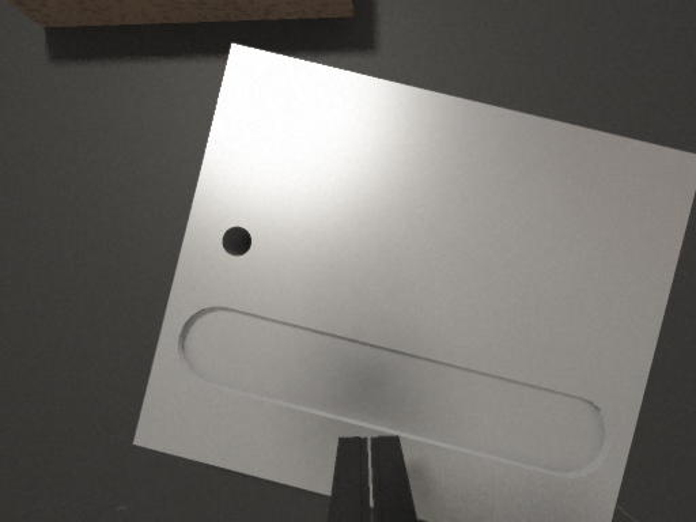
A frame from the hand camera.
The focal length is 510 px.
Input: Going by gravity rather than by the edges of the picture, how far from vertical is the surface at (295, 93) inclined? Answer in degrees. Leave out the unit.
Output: 90
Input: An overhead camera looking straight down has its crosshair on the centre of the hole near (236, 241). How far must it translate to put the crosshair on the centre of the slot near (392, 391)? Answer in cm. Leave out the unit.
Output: 8
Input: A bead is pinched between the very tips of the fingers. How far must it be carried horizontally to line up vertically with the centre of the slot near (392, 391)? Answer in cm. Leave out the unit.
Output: 1
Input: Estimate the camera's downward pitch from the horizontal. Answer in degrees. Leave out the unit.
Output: 88
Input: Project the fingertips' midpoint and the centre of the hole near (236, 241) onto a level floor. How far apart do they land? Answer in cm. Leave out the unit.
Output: 7
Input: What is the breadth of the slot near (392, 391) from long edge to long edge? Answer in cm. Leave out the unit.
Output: 3
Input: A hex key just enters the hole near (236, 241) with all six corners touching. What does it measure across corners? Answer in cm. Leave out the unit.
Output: 1
